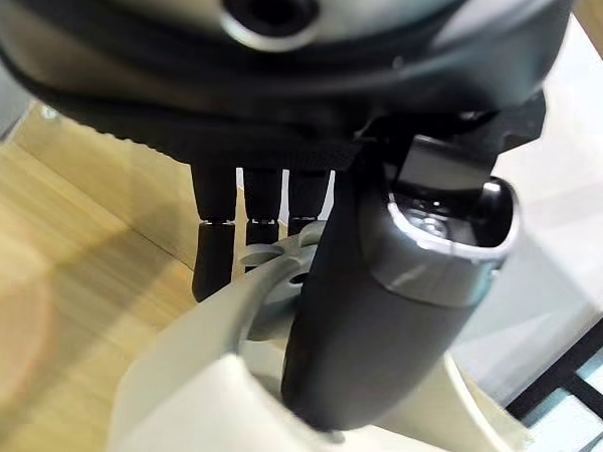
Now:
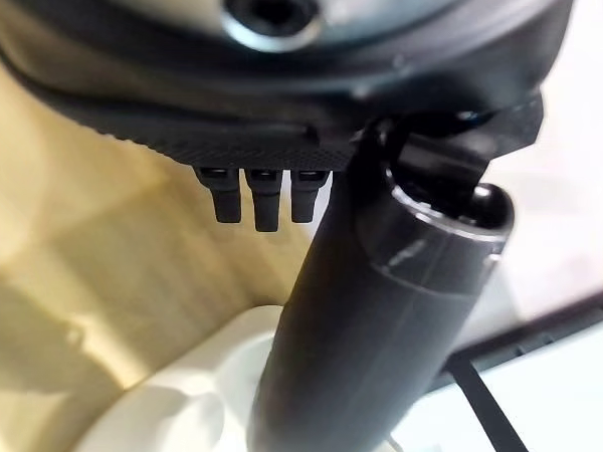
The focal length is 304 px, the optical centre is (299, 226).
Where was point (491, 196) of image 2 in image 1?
on the gripper
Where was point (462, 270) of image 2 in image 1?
on the gripper
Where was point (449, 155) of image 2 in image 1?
on the gripper
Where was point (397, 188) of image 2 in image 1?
moved
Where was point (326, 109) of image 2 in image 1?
on the gripper
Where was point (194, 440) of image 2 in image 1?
out of view
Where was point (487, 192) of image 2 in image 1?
on the gripper
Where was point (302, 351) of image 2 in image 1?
on the gripper
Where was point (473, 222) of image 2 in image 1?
on the gripper
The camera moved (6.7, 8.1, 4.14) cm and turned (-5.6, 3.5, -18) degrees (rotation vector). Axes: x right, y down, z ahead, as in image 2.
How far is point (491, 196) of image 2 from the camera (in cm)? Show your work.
Same point in image 1: it moves with the camera, so can't triangulate
Depth ≈ 5.9 cm
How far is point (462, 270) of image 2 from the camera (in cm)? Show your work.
Same point in image 1: it moves with the camera, so can't triangulate
Depth ≈ 5.3 cm
